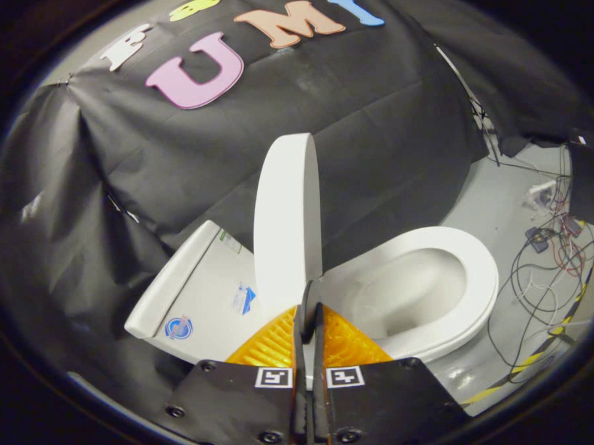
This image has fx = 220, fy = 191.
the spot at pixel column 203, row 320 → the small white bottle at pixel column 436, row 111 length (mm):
No small white bottle visible
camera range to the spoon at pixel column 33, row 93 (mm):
Not in view
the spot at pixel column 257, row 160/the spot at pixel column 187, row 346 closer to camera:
spot at pixel column 187, row 346
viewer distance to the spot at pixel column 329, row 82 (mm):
557
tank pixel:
column 195, row 289
